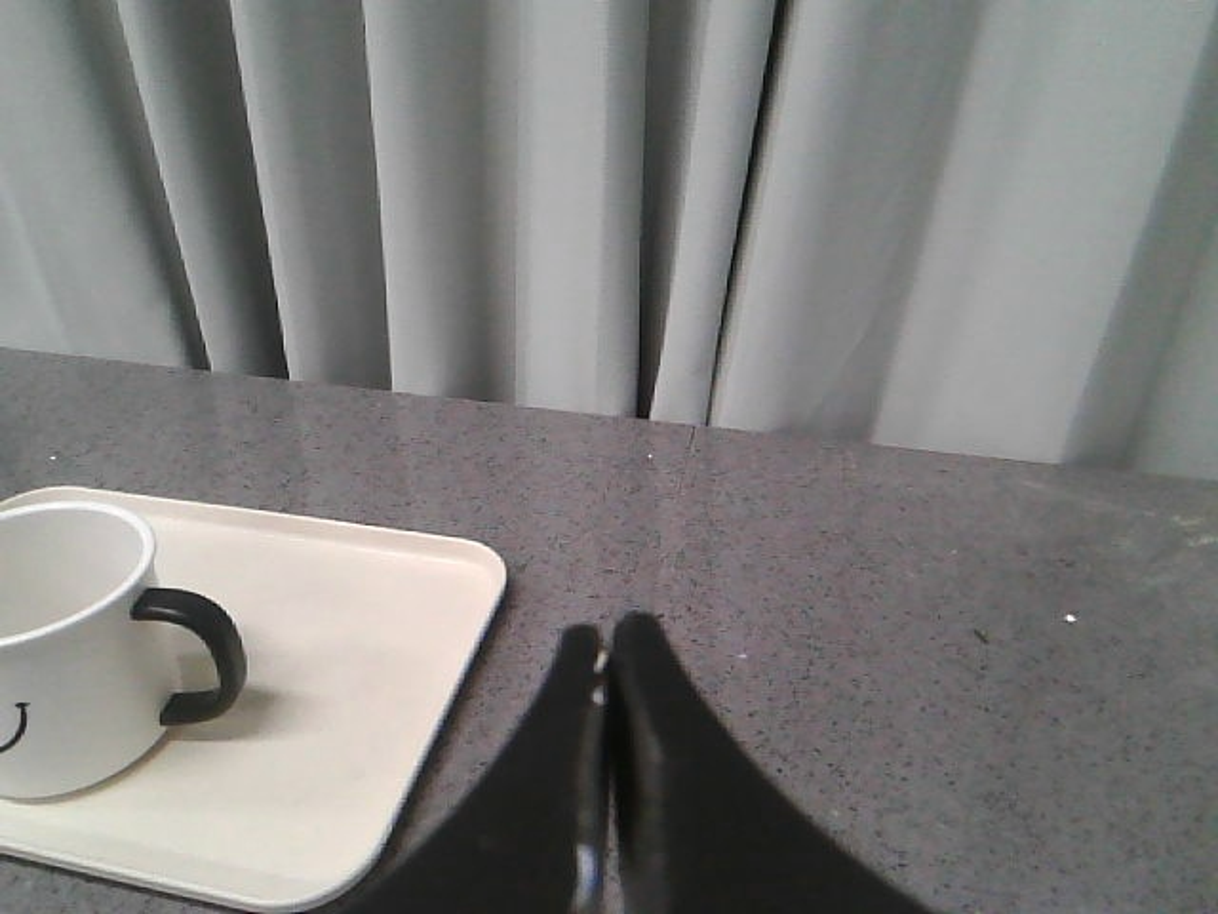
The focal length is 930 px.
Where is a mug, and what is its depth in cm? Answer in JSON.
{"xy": [69, 648], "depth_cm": 34.4}
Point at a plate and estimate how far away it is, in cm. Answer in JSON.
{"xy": [362, 762], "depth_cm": 39.6}
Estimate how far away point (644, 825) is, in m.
0.07
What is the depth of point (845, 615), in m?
0.49
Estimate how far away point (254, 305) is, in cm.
72.5
